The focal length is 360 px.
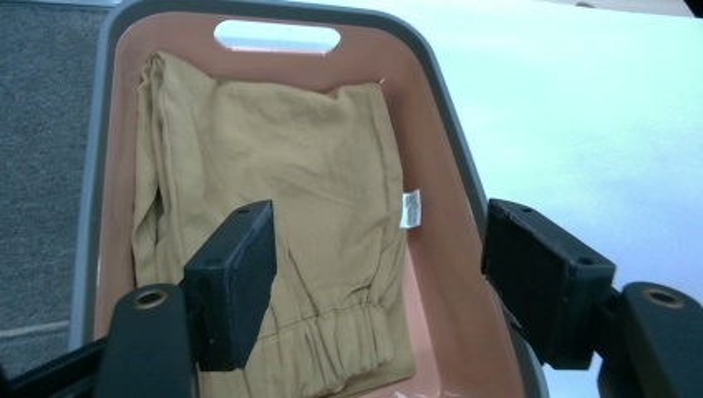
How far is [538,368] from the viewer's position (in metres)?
0.18

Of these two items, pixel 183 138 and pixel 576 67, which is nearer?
pixel 183 138

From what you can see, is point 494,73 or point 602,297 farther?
point 494,73

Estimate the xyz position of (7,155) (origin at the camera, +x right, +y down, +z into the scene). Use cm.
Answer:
(-79.7, -10.3, 82.8)

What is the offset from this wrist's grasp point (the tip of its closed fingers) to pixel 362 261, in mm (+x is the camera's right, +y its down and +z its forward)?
(-2, 34, 131)

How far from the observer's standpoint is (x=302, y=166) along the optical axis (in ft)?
0.88

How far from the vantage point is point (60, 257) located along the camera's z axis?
2.554 ft

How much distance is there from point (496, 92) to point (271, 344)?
0.33 m

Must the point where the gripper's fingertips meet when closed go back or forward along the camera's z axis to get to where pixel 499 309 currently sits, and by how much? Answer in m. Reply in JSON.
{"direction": "forward", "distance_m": 0.080}

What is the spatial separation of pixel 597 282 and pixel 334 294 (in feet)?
0.56

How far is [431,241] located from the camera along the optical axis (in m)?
0.25

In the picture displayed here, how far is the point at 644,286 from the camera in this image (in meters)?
0.07

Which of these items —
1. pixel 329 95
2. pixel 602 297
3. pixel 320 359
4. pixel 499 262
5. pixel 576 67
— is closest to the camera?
pixel 602 297

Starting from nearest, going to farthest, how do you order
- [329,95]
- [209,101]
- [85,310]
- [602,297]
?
[602,297] < [85,310] < [209,101] < [329,95]

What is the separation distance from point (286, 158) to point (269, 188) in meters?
0.03

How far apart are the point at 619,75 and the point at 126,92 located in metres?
0.54

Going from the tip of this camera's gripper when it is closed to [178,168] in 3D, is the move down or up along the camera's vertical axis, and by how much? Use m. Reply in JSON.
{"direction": "up", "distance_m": 0.025}

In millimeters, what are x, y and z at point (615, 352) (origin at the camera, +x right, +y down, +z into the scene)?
(47, 27, 63)

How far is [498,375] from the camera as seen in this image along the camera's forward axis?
0.20 m

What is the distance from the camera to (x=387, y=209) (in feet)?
0.85

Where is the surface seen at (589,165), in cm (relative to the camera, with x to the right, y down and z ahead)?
(24.7, -3.6, 37.1)

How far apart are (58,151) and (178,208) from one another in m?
0.91

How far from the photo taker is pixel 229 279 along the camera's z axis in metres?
0.07

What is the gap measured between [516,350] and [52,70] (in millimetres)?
1215

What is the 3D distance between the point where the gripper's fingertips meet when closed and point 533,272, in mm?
47

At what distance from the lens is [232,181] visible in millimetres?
255

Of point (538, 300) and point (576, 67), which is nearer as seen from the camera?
point (538, 300)
